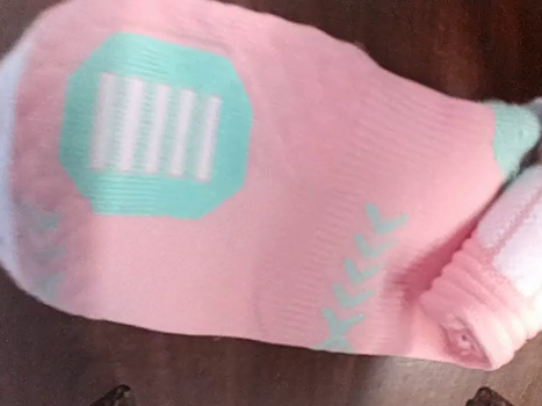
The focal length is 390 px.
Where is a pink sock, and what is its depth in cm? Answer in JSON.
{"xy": [202, 167], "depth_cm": 10.6}
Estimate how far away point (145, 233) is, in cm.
10.7
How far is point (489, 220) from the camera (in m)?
0.100
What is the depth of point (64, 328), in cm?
11.2
